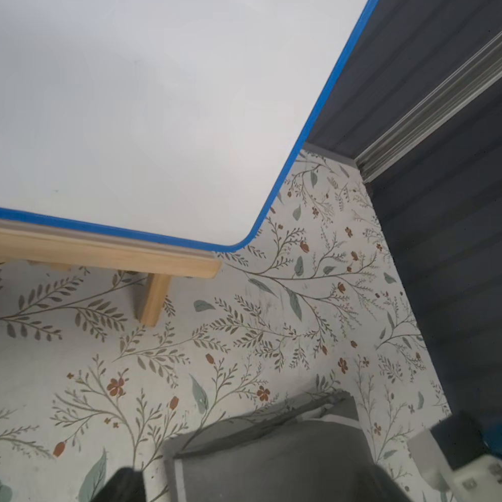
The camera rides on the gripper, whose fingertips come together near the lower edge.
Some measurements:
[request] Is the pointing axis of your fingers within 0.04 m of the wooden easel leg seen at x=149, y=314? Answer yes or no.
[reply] No.
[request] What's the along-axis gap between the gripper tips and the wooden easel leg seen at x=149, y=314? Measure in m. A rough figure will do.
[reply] Around 0.18 m.
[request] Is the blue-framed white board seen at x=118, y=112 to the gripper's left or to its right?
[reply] Left.
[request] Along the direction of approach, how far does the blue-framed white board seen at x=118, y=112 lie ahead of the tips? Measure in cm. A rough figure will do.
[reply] Around 12 cm.
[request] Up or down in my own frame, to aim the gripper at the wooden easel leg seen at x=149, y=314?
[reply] Down.
